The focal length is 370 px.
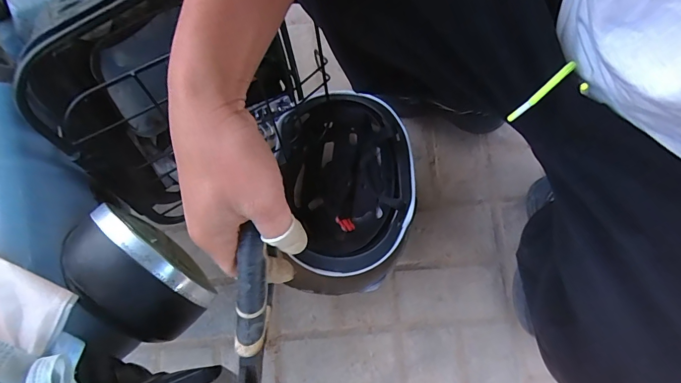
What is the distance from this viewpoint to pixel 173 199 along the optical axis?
571mm

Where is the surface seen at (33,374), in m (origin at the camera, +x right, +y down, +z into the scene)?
(-0.193, 0.115, 0.234)

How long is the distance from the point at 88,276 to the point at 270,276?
164mm

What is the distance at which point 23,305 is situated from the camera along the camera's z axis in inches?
10.24

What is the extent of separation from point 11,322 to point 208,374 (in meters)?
0.14

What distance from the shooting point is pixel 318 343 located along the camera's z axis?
617 millimetres

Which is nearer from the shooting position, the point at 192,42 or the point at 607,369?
the point at 192,42

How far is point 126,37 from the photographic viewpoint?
0.47 m

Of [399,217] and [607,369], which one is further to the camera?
[399,217]

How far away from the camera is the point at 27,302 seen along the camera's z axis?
0.855 feet

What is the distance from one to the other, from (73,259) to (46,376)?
0.371 feet

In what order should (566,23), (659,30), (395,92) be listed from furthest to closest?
1. (395,92)
2. (566,23)
3. (659,30)

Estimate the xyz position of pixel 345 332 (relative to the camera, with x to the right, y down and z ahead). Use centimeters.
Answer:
(0.8, 23.4, 62.0)

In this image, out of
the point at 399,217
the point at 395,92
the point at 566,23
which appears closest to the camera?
the point at 566,23

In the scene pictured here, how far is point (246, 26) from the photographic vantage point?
228 millimetres

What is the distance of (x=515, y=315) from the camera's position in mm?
621

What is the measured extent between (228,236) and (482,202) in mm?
544

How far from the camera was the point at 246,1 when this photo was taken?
0.22m

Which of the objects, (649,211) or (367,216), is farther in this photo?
(367,216)

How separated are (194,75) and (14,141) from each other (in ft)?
0.90

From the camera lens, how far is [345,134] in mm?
627

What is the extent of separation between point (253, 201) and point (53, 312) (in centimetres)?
18.2

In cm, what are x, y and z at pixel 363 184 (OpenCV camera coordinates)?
(3.8, -1.1, 63.2)
